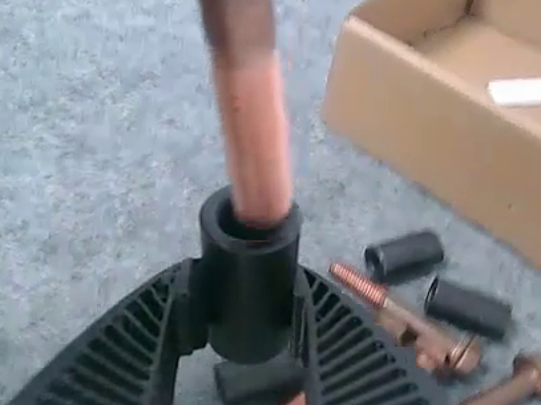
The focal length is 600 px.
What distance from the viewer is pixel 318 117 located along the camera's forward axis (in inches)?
13.80

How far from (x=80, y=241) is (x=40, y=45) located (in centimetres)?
14.8

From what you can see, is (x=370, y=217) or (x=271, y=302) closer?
(x=271, y=302)

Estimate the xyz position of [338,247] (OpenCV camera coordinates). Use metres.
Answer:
(0.033, 0.022, 0.292)

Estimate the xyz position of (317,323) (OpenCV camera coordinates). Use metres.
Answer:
(0.009, 0.022, 0.111)

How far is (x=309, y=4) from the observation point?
425 millimetres

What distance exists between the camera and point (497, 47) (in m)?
0.418

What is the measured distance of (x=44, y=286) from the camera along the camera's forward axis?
0.851 feet

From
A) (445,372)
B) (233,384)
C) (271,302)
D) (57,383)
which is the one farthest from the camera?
(445,372)

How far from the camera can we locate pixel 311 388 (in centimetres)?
9.6

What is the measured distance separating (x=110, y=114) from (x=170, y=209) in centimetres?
7.3

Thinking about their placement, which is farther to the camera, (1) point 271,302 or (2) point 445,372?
(2) point 445,372

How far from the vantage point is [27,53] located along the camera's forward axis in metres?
0.353

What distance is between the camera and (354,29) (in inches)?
11.68

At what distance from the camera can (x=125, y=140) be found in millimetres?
319

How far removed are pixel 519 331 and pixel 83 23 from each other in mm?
306

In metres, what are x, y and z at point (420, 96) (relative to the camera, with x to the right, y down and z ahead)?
(0.073, -0.052, 0.289)

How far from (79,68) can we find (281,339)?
27.0 centimetres

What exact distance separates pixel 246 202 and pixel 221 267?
0.050 ft

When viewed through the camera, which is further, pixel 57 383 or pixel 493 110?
pixel 493 110

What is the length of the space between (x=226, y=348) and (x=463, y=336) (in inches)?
6.74

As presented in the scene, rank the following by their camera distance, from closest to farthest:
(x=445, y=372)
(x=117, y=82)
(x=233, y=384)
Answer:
1. (x=233, y=384)
2. (x=445, y=372)
3. (x=117, y=82)

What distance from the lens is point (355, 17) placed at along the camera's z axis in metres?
0.318
